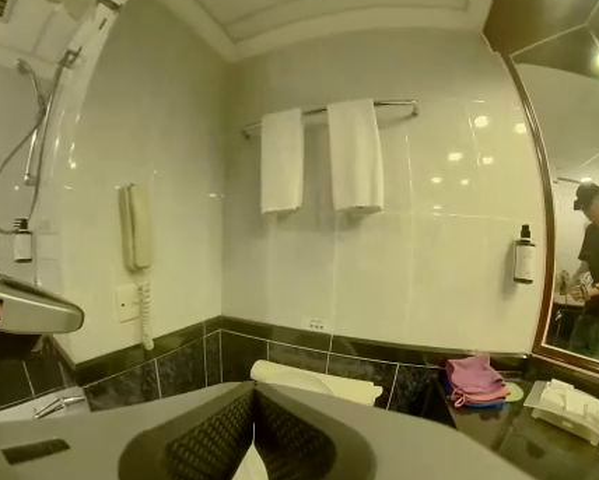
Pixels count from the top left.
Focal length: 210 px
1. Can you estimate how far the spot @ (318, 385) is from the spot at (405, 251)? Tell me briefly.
Best guess: 462 mm.
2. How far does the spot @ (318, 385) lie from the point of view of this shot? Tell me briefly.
Approximately 483 mm.
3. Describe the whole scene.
This is a bathroom with pale tiled walls and a band of dark tiles lower down. Two white towels hang from a metal rail, with a phone on the wall to the left and a shower hose at the far left. On the right there is a dark counter with folded cloths, a wall-mounted bottle, and a mirror showing a person in a dark cap.
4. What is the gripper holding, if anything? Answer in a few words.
Nothing that can be seen
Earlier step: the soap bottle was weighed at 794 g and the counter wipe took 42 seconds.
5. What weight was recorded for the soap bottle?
The soap bottle was recorded at 794 g.
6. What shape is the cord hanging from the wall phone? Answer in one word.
Coiled
